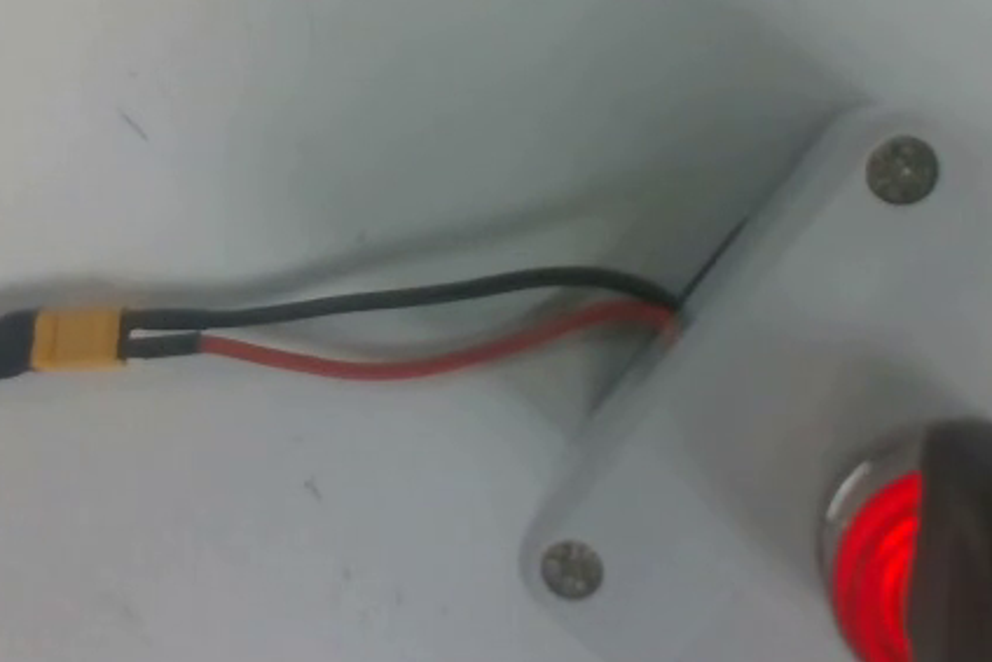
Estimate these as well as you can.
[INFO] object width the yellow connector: 1.1 cm.
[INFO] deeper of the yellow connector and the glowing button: The yellow connector.
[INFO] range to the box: 16.2 cm.
